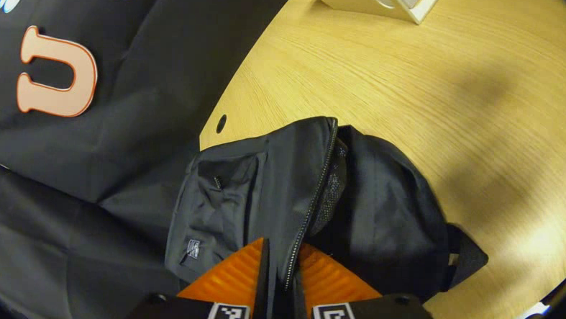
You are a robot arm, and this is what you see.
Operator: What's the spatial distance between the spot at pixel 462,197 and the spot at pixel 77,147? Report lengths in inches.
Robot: I'd say 38.2 in.
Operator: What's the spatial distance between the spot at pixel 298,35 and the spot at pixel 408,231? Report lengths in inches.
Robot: I'd say 17.1 in.
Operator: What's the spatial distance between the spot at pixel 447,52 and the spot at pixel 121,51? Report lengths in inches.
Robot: I'd say 27.3 in.
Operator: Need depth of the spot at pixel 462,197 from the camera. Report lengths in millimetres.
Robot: It's about 137 mm away.
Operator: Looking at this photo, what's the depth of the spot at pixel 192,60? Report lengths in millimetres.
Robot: Close to 557 mm.
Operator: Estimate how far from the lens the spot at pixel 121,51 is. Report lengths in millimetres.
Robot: It's about 439 mm away.
